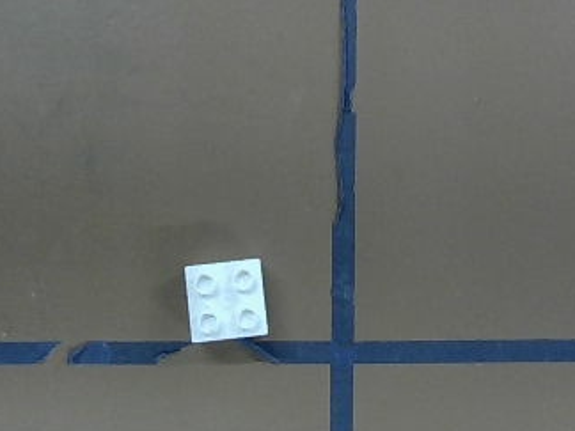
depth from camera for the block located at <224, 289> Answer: 337 millimeters
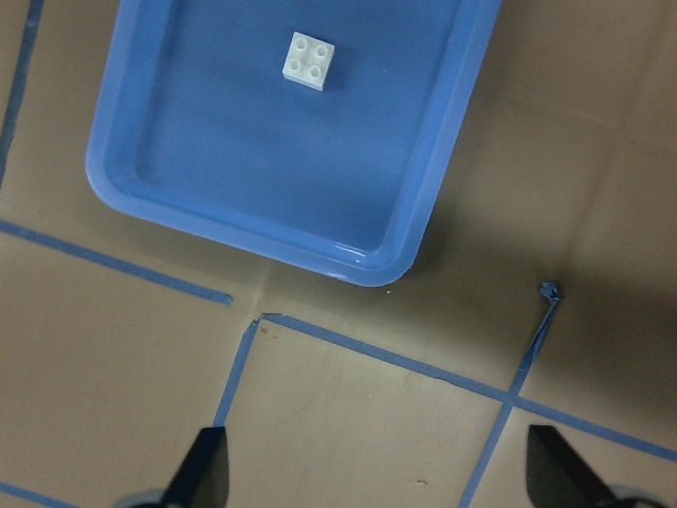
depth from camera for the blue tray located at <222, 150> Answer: 403 millimeters
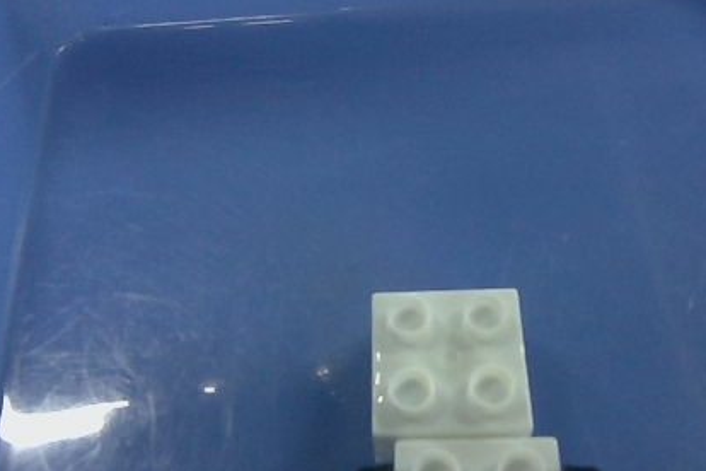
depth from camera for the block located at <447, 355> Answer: 162 millimeters
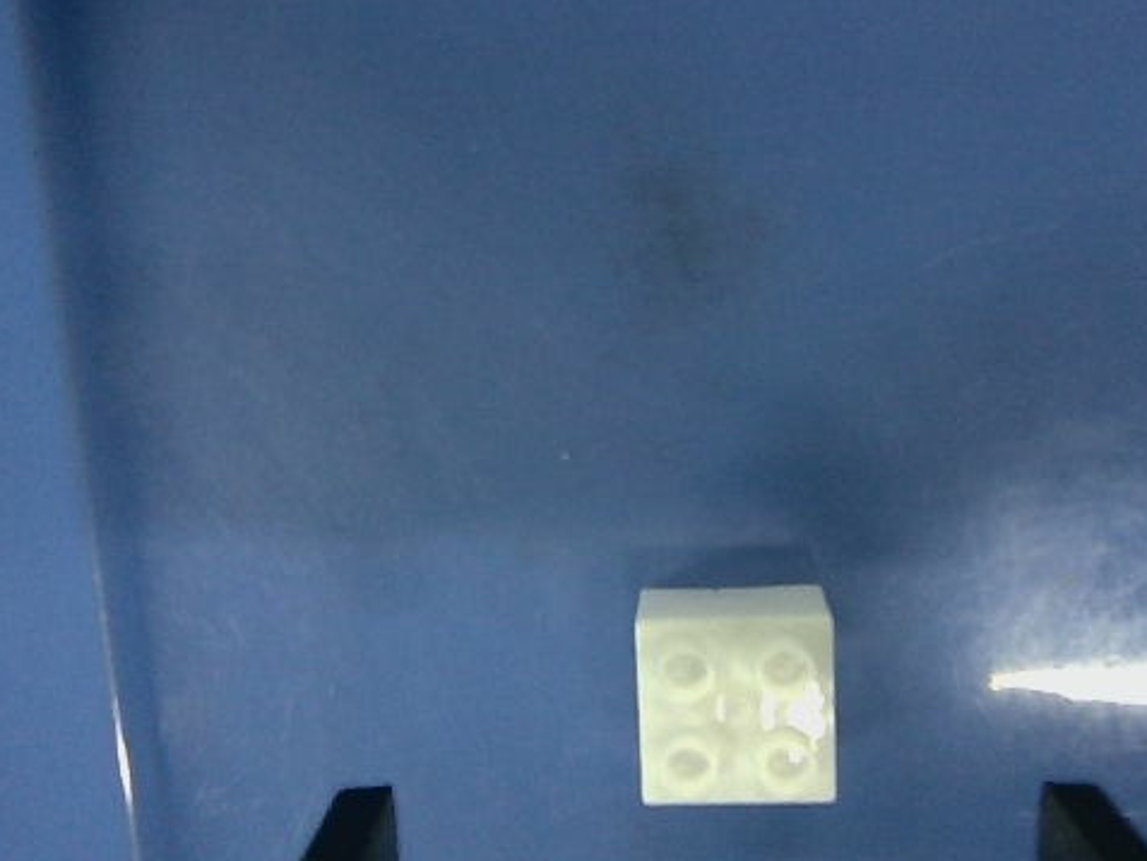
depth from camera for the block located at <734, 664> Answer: 185 millimeters
